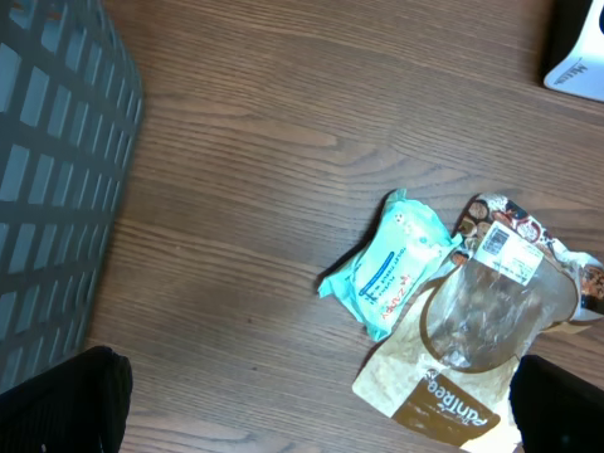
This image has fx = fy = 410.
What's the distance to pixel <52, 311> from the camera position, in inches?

Around 11 in.

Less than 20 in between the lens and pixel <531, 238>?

Yes

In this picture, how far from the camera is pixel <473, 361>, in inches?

Estimated at 14 in.

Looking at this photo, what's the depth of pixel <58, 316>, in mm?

Its depth is about 296 mm.

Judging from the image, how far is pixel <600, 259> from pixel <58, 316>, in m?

They're about 0.48 m apart.

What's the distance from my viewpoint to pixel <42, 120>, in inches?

That's 8 in.

